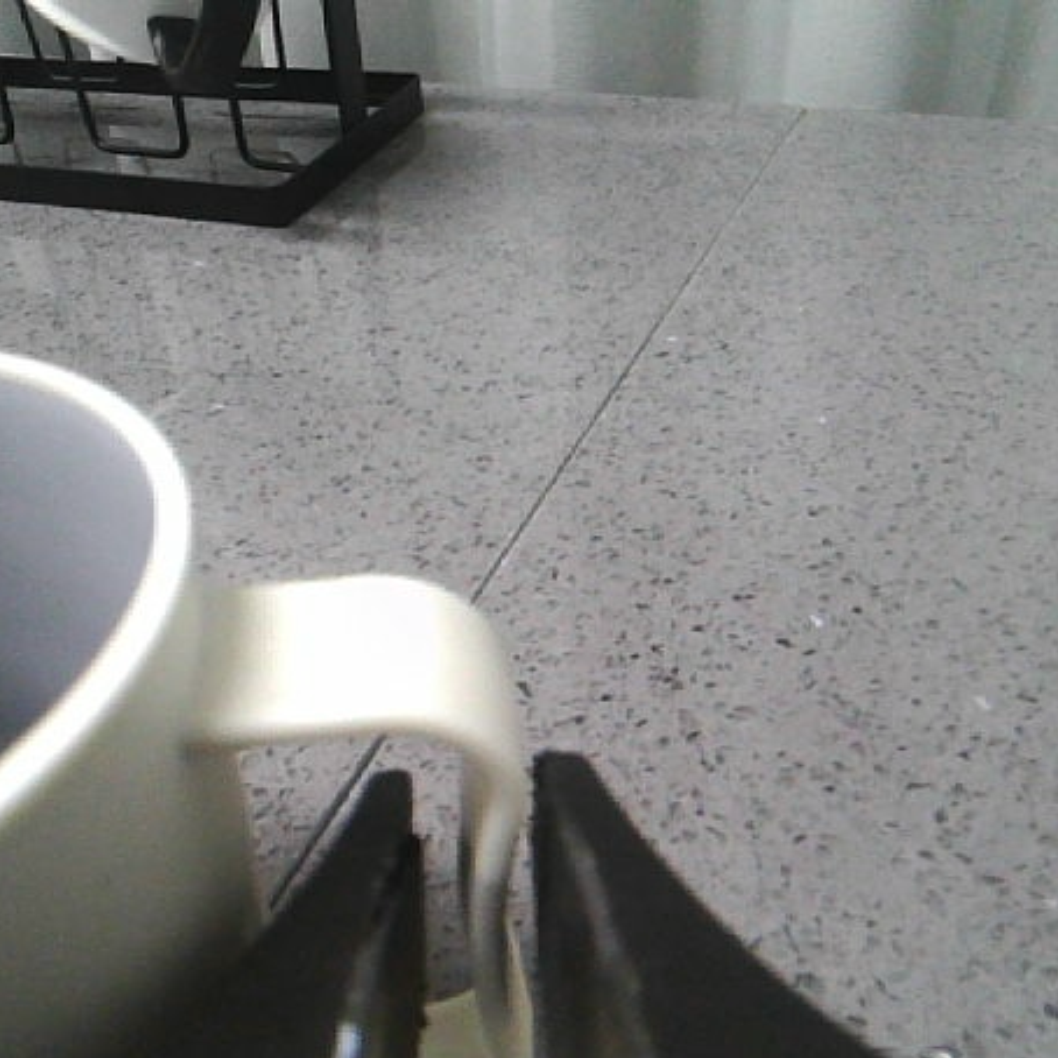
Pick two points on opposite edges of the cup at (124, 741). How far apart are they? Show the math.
True size ≈ 4.9 cm
Endpoints: (124, 401), (124, 1035)
Size in pixels = 1035 − 401 = 634 px
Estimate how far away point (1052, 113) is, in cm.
46.1
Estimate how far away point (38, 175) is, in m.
0.413
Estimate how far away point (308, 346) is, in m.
0.320
